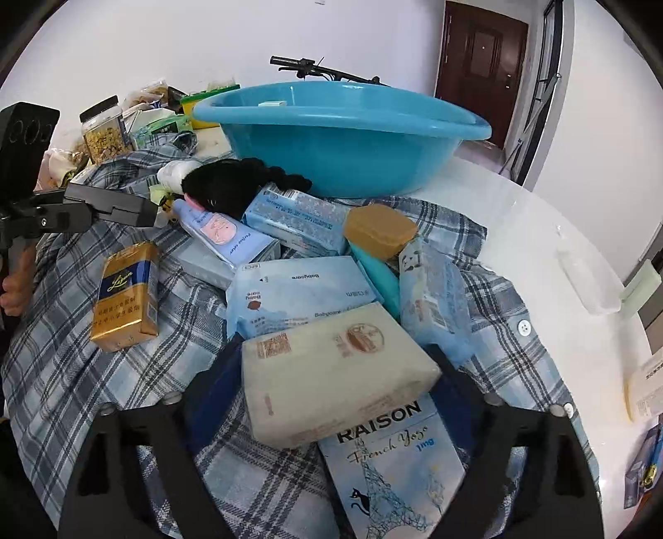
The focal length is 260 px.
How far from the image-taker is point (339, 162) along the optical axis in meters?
0.187

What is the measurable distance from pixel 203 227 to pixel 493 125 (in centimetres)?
411.7

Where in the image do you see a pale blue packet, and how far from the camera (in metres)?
[394, 464], 0.083 metres

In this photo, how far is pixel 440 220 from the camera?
0.227 metres

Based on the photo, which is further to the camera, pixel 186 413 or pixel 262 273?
pixel 262 273

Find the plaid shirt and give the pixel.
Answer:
(104, 373)

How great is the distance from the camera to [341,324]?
11.8cm

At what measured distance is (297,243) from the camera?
6.98 inches

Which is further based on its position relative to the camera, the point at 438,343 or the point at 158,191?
the point at 158,191

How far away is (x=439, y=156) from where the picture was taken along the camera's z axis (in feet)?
0.676

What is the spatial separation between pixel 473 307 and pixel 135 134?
633 mm

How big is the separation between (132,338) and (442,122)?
261mm

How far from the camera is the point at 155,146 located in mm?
288

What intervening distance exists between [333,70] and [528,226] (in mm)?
817

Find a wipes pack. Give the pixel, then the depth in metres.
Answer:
[298, 294], 0.129 metres

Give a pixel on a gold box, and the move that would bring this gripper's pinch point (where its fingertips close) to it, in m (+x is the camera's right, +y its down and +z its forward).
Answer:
(127, 296), offset (-0.141, -0.024, 0.005)

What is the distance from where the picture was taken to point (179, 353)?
0.439 ft

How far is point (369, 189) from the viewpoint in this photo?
221mm

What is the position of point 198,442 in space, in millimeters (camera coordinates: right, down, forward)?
(-41, 51, 60)

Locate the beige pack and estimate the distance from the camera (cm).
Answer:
[336,373], 9.5 cm

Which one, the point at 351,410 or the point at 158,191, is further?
the point at 158,191

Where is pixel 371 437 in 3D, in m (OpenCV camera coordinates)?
(0.018, 0.068, 0.092)
